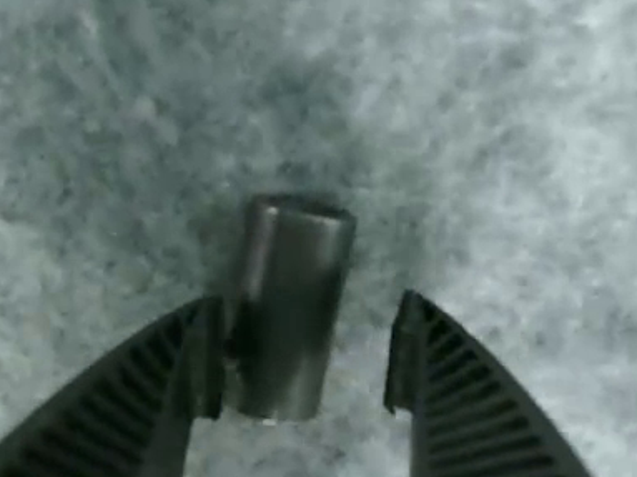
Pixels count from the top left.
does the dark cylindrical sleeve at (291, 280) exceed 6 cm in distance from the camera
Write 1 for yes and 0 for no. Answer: 1
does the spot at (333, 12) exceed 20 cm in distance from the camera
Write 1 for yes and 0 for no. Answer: 0
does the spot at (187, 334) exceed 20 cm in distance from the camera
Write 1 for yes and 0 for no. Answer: 0
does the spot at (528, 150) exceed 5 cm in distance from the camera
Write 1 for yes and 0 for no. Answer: 1
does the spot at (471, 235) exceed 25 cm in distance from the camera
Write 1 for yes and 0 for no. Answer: 0
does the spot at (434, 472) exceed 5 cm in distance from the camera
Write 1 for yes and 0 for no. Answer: 1
